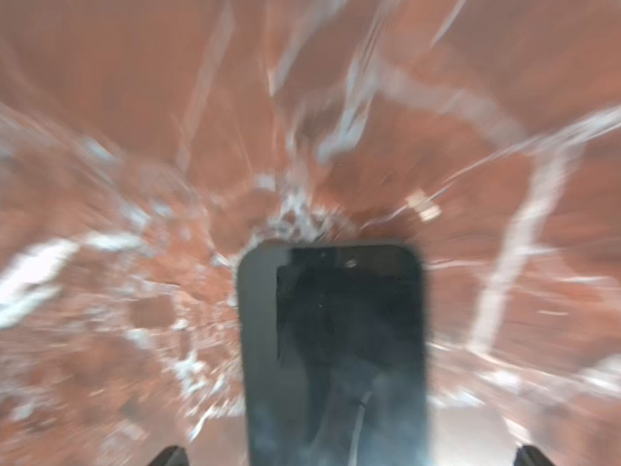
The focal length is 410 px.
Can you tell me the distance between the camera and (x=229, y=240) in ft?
0.54

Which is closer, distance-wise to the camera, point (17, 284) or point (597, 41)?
point (597, 41)

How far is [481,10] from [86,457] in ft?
0.75

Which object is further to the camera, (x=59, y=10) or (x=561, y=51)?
(x=59, y=10)

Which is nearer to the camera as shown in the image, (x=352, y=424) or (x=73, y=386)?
(x=352, y=424)

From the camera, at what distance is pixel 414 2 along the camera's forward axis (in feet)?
0.49

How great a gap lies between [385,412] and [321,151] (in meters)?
0.10

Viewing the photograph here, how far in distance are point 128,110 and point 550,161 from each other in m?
0.16

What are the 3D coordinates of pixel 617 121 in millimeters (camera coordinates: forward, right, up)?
(143, 116, 39)

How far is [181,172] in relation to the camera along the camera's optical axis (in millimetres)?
165

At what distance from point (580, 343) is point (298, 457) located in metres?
0.12

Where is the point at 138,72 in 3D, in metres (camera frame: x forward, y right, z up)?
(0.164, -0.064, 0.057)

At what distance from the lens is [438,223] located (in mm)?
154

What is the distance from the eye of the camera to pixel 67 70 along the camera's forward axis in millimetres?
168

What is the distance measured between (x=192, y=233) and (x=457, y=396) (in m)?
0.12

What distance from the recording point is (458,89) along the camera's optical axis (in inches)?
5.90

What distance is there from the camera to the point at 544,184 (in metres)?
0.15

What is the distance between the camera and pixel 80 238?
17.2 centimetres

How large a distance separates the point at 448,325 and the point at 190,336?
0.10 metres

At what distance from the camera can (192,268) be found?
0.17 meters

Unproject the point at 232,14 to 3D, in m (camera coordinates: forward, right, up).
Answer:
(0.158, -0.028, 0.076)
